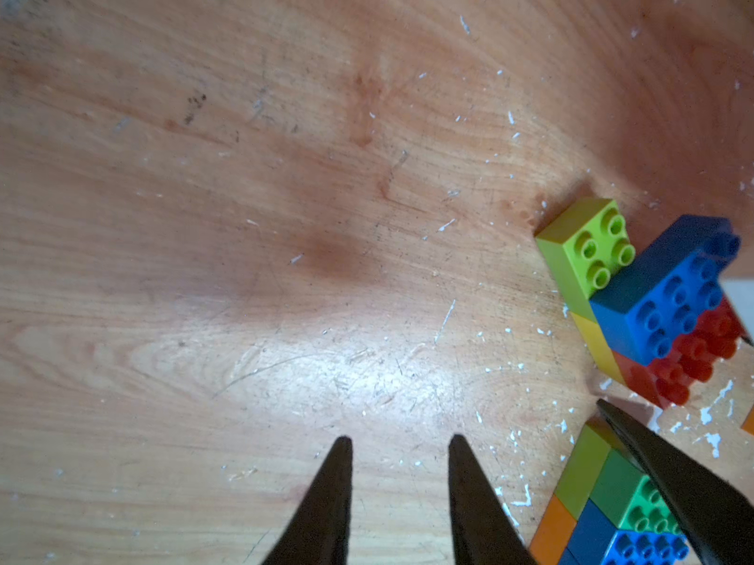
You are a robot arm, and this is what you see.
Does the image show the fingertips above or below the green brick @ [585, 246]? Below
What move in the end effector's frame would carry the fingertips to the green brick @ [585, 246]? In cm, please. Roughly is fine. Right by 8 centimeters / up by 4 centimeters / forward by 7 centimeters
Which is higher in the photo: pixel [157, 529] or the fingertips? The fingertips
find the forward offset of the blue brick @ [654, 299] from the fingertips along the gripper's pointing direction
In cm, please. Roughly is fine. 6 centimeters
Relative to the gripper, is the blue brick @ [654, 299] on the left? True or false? False
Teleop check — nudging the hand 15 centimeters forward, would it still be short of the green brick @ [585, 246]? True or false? False
